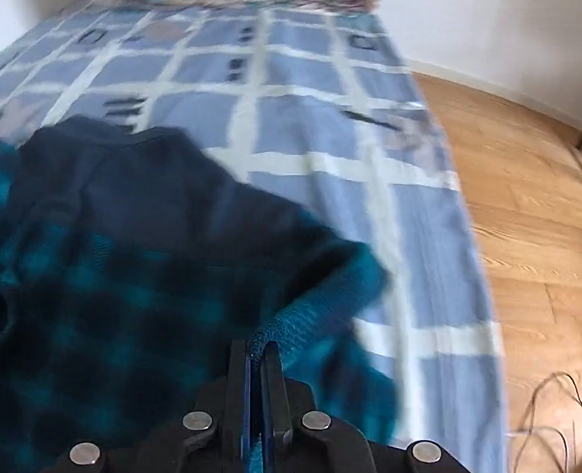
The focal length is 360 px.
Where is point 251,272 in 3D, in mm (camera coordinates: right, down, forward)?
(-32, 30, 292)

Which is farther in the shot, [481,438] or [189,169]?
[189,169]

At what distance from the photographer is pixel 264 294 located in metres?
0.280

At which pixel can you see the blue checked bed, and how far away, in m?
[302,95], 0.485 m

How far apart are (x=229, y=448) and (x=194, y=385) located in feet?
0.599

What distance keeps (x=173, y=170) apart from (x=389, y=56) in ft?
1.715

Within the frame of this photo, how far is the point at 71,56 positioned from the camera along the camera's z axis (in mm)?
558

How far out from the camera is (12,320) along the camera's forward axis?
0.204 metres

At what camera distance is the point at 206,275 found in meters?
0.287

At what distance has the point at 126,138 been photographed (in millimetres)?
372

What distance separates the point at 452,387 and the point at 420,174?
0.245m

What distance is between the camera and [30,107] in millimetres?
432

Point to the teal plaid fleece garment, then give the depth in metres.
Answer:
(58,317), 0.242 metres

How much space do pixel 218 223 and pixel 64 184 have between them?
17.3 centimetres

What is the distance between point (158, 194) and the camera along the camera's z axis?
32.6 cm

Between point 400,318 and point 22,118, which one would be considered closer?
point 400,318

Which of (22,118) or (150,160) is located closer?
(150,160)

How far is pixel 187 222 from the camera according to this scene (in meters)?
0.317

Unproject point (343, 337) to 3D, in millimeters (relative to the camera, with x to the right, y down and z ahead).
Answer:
(41, 77, 268)
